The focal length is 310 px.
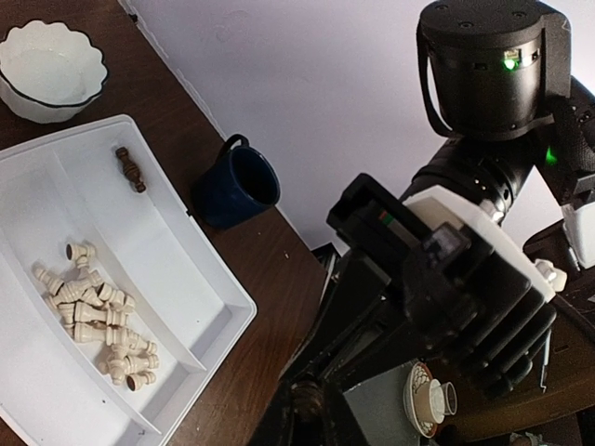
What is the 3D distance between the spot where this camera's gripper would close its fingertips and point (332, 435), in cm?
3.1

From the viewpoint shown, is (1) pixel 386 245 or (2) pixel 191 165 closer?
(1) pixel 386 245

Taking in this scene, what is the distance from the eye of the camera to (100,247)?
24.4cm

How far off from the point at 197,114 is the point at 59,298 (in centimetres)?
36.7

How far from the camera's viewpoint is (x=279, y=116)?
0.524 meters

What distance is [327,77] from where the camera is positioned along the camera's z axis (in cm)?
47.1

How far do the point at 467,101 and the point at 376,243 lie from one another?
0.080 meters

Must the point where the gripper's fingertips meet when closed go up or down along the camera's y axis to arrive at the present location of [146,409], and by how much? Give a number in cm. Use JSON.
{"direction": "down", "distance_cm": 10.9}

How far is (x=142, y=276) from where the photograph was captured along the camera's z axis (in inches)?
11.37

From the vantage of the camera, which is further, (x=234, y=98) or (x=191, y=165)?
(x=234, y=98)

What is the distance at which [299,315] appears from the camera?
488 millimetres

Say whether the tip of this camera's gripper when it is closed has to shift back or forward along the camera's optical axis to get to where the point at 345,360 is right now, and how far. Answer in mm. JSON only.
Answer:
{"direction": "forward", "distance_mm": 46}

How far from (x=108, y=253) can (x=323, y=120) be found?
1.316ft

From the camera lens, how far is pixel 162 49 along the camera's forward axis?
48.1 centimetres

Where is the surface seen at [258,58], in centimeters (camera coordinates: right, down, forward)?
(-7.9, -29.7, 47.2)

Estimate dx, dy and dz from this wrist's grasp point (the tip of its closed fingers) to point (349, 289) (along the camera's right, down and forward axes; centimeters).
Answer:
(1.8, -2.8, 3.9)

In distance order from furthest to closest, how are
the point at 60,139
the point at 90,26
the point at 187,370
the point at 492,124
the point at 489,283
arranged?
the point at 90,26
the point at 187,370
the point at 60,139
the point at 492,124
the point at 489,283

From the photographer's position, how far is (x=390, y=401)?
23.96 inches

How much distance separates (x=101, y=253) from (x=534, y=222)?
0.684 m

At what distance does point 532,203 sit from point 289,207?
0.480 metres

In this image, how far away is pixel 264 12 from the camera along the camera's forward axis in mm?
425

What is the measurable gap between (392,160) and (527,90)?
42.8cm

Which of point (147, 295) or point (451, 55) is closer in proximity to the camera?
point (451, 55)

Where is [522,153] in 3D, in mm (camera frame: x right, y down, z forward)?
(128, -46, 150)

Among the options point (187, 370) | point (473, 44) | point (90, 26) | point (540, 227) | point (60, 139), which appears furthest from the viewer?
point (540, 227)

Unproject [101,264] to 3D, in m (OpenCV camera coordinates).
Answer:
(-0.194, 0.031, 0.254)

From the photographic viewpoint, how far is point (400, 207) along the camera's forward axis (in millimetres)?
132
